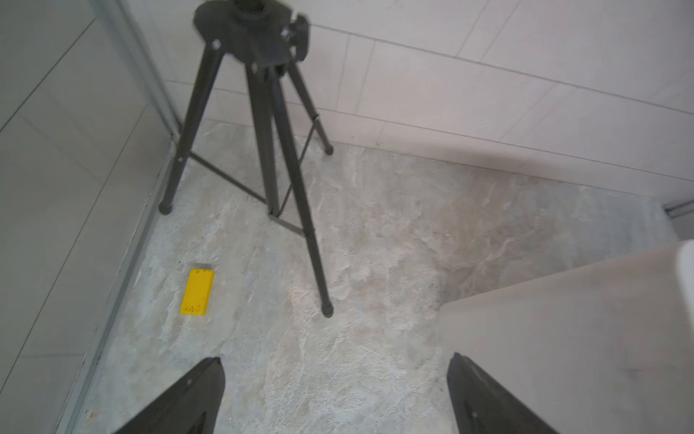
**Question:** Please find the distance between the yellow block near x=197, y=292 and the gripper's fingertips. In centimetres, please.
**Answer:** 31.9

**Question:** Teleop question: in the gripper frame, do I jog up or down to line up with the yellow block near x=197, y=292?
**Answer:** down

